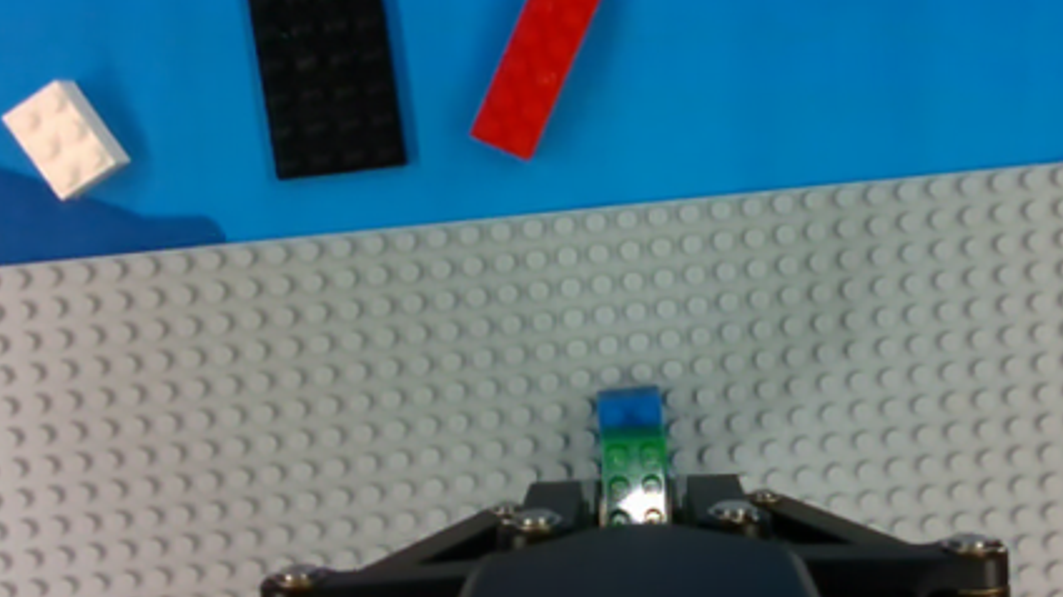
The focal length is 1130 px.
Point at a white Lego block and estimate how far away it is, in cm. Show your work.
Pixel: (61, 131)
Edge pixels: (34, 95), (96, 181)
Span in the image = sqrt((96 - 34)^2 + (181 - 95)^2) = 106 px
True span: about 2.4 cm
Distance from the camera = focal length * true span / span in the image = 1130 * 2.4 / 106 = 25.6 cm
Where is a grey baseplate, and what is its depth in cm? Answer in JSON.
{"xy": [144, 425], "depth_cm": 28.5}
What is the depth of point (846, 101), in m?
0.286
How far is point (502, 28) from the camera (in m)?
0.281
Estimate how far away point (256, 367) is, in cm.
28.6
